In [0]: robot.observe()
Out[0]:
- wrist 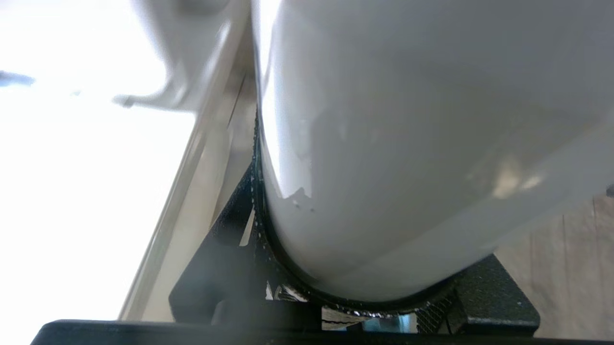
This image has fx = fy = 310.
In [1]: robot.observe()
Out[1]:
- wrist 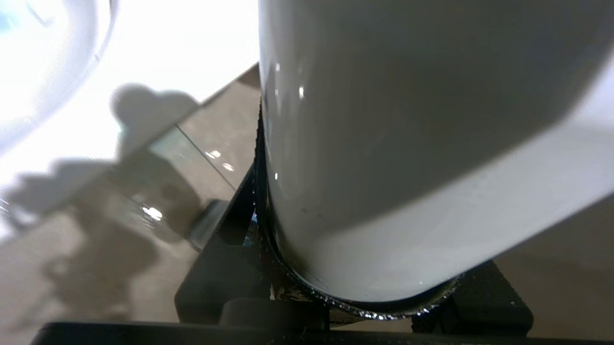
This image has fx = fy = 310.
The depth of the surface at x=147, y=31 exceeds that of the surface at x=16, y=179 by 0.029 m.
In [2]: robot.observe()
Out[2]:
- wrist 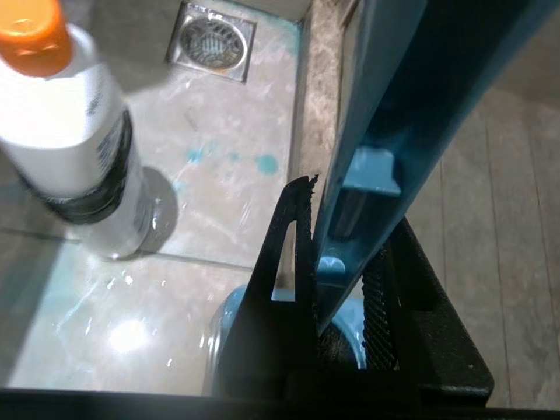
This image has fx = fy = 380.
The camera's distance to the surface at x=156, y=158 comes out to 0.416 m.
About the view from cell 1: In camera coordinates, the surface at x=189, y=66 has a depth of 0.235 m.
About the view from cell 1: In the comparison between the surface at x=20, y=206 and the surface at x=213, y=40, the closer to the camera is the surface at x=20, y=206.
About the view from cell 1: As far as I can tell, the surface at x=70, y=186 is 0.204 m from the camera.
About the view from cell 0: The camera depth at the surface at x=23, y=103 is 0.184 m.
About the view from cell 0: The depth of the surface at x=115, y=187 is 0.187 m.
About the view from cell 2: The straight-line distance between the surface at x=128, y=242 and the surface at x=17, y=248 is 0.121 m.
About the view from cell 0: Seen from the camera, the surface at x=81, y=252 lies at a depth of 0.177 m.
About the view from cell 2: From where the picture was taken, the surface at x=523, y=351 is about 0.424 m away.
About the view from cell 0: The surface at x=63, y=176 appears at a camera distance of 0.181 m.
